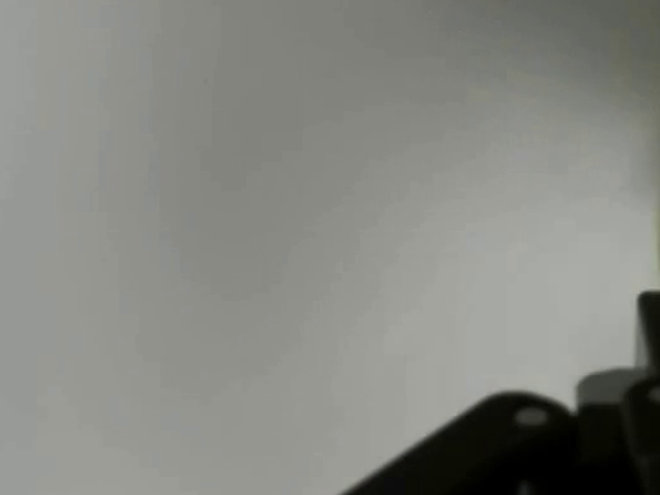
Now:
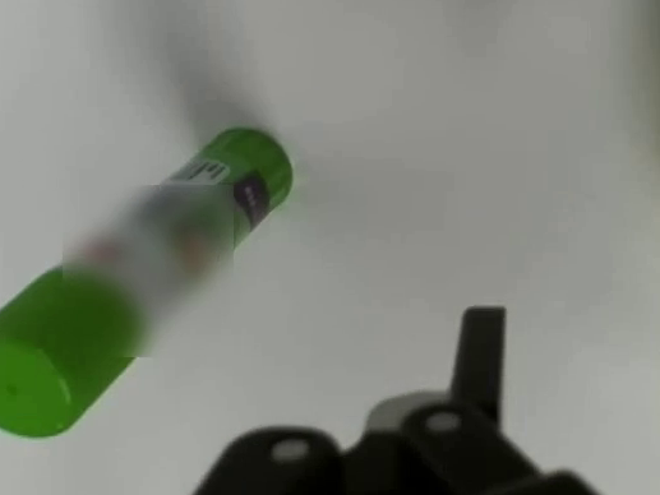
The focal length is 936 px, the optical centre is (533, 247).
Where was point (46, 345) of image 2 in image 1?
moved
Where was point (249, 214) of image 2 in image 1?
out of view
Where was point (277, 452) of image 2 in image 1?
on the gripper
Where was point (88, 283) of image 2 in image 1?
out of view
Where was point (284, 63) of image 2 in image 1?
out of view
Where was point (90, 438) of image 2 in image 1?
out of view
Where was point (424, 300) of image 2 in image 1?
out of view
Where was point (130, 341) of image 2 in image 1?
out of view
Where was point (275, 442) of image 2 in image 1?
on the gripper
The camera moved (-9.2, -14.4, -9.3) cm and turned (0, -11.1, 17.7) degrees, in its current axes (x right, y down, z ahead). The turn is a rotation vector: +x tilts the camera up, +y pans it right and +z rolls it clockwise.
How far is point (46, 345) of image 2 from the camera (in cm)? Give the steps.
Match in image 1: it moved, so can't triangulate
Depth by eye ~ 18.6 cm
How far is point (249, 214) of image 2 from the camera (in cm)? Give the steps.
Match in image 1: out of view, so can't triangulate
Depth by eye ~ 25.3 cm
